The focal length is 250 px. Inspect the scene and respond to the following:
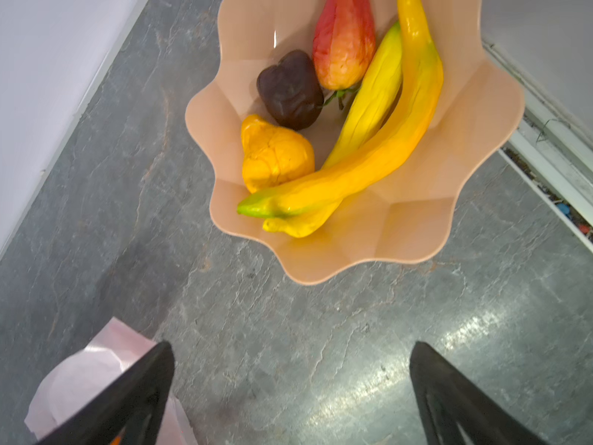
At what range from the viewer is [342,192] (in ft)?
0.65

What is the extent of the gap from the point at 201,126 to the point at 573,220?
34.3 centimetres

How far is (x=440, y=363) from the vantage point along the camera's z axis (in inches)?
3.22

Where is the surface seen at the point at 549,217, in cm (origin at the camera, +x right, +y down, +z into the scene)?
(20.6, -0.4, 20.8)

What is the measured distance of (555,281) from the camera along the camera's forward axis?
211mm

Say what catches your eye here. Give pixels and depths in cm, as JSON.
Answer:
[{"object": "long banana", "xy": [374, 154], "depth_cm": 19.6}, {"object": "bag handle", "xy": [92, 366], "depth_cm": 24.0}, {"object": "peach plate", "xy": [412, 231], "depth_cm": 19.3}]

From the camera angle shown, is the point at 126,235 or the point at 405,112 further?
the point at 126,235

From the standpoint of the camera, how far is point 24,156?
1.314 feet

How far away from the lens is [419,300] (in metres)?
0.24

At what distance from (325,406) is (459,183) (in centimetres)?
25.8

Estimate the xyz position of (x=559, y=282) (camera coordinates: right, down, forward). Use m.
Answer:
(0.214, 0.046, 0.210)

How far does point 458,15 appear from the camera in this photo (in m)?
0.17

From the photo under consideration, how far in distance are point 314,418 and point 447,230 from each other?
0.25 m

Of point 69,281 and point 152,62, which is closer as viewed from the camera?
point 152,62

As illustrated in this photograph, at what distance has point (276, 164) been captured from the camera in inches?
8.11

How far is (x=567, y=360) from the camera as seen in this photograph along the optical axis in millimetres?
213

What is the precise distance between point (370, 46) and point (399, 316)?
0.757 feet

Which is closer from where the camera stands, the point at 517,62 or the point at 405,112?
the point at 405,112
